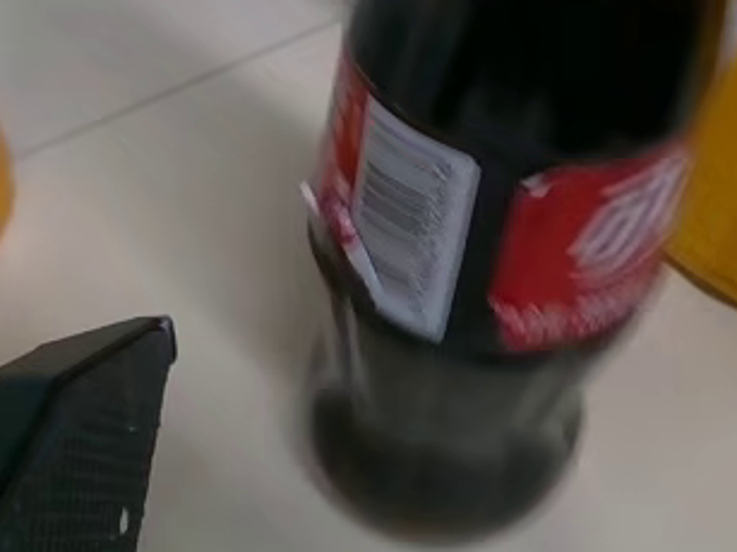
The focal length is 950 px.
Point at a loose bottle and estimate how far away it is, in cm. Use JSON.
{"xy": [529, 56], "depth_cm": 11.7}
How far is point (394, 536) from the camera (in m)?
0.191
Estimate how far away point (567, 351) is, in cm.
15.4
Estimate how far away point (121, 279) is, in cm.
22.4
